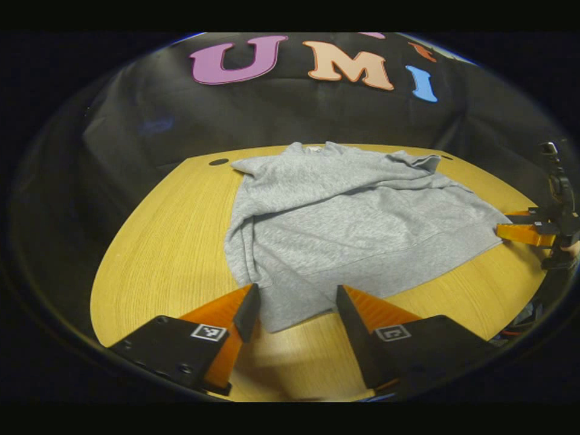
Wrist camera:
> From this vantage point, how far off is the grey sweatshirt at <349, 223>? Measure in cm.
22.1 cm.
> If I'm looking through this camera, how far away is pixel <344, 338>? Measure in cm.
11.3 cm.
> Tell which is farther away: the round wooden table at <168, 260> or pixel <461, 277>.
The round wooden table at <168, 260>.
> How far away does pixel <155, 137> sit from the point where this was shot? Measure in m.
0.519 m.
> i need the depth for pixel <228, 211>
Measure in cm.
27.2 cm.
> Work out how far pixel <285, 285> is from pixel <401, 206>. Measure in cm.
19.6 cm.
